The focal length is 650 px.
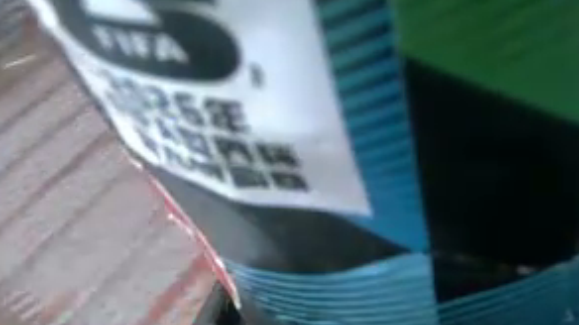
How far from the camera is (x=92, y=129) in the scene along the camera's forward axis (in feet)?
1.96

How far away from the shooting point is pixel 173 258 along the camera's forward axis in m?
0.52

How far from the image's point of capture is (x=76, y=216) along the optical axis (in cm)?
55.1

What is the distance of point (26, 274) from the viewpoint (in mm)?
525

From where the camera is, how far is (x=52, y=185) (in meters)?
0.57

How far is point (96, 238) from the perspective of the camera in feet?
1.76

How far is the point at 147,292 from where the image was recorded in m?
0.50
